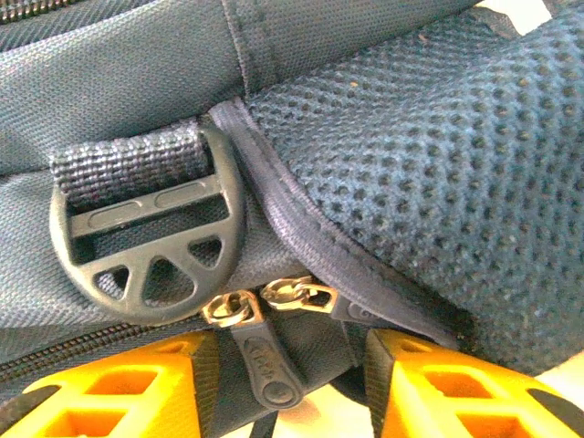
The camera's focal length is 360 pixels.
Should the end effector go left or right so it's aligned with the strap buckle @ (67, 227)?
The strap buckle @ (67, 227)? left.
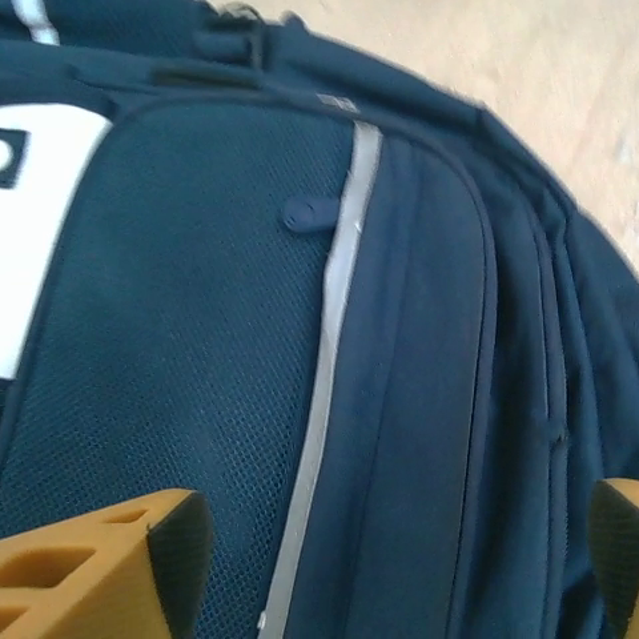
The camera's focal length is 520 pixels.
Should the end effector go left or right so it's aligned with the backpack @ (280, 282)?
The backpack @ (280, 282)? left.
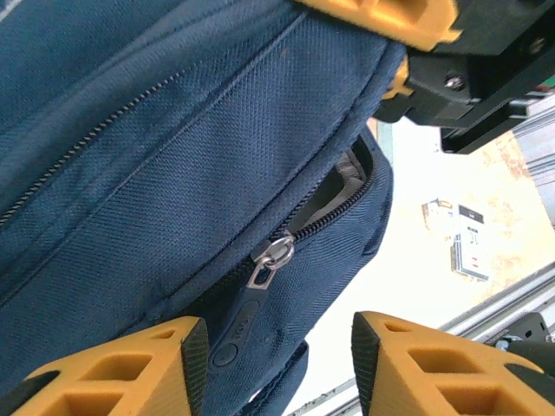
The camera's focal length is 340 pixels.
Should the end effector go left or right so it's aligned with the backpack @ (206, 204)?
The backpack @ (206, 204)? left.
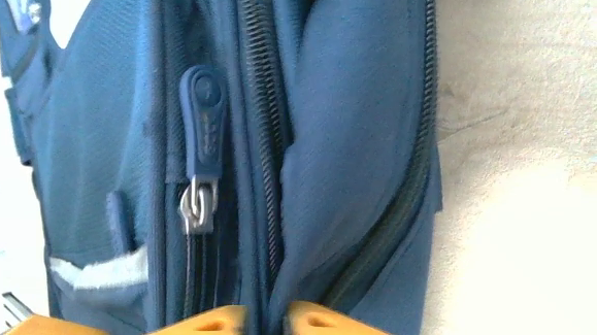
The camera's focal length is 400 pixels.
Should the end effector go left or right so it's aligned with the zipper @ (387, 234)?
The zipper @ (387, 234)? right.
